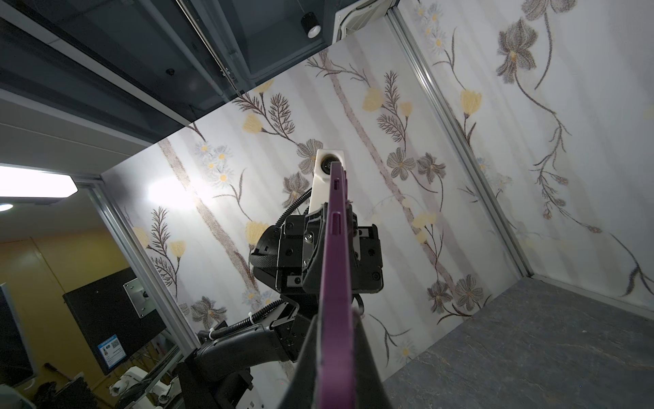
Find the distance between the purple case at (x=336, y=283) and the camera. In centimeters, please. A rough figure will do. 8 centimeters
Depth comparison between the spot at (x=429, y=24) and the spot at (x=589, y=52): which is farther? The spot at (x=429, y=24)
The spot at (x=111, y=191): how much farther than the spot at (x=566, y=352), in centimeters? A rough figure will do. 16 centimeters
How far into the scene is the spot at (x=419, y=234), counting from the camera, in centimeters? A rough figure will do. 79 centimeters
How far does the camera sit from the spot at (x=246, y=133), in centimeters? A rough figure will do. 72 centimeters
